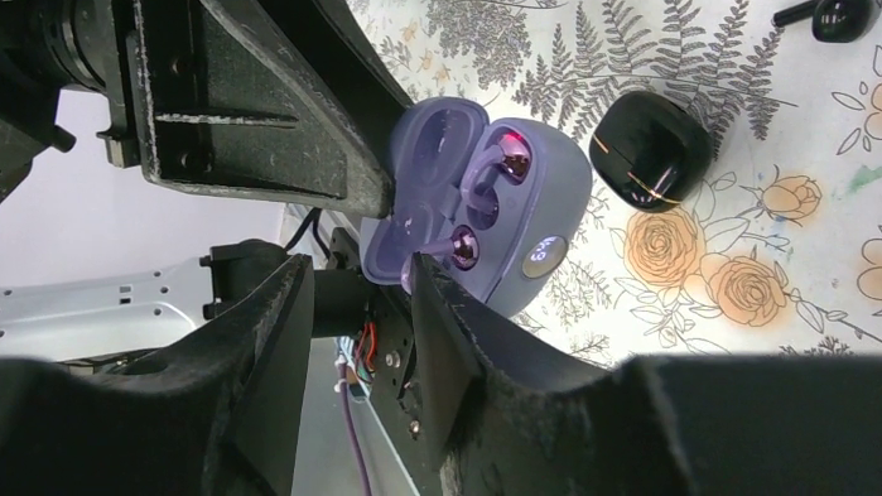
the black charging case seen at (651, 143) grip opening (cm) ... 5
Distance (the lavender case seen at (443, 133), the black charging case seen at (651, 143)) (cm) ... 13
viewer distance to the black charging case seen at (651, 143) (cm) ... 23
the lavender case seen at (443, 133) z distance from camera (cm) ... 15
